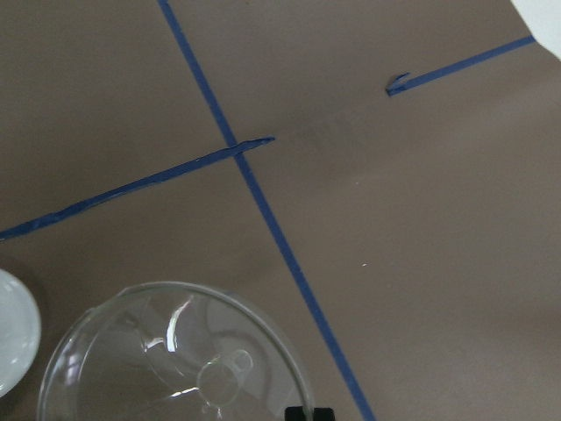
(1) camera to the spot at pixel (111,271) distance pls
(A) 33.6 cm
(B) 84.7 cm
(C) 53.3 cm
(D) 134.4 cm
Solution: (A)
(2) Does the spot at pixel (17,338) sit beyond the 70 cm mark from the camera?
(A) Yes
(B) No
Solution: (B)
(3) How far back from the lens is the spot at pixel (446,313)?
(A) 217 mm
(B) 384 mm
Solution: (B)
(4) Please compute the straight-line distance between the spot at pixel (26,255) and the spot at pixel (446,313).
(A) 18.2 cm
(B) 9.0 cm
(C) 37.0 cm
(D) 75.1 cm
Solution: (C)
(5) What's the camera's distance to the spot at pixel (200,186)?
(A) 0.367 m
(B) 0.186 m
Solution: (A)
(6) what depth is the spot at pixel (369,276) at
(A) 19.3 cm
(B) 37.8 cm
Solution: (B)
